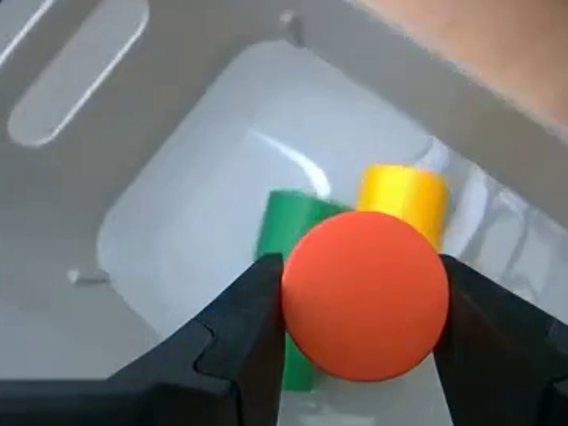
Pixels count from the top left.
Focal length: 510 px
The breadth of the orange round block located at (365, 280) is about 2.8 cm.
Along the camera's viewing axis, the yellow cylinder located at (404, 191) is 15.6 cm out.
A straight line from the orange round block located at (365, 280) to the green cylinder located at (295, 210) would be 7.3 cm long.
